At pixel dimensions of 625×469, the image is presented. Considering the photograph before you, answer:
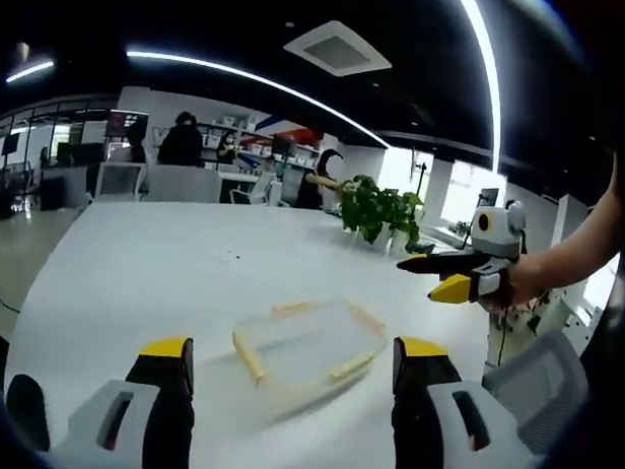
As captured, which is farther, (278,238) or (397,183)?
(397,183)

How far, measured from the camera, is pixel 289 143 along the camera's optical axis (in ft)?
13.88

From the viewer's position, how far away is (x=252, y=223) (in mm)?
822

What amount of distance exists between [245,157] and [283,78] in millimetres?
2402

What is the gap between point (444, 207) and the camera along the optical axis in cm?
493.4

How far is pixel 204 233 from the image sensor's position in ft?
1.97

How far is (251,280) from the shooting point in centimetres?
42.7

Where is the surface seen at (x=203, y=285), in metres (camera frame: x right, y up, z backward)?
(-0.204, -0.096, -0.359)

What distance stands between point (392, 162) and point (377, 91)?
9.100 ft

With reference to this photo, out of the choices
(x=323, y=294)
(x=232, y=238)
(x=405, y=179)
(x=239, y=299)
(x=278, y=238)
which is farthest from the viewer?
(x=405, y=179)

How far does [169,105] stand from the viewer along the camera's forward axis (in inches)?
140.28

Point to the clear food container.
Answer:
(307, 345)

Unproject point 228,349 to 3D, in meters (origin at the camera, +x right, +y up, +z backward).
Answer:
(-0.110, -0.153, -0.240)

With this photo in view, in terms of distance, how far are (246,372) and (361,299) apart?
311mm

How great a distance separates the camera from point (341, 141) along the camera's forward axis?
670.3cm

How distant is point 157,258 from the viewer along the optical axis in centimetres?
38.7

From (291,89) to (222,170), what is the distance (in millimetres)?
2224

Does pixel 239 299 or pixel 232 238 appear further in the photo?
pixel 232 238
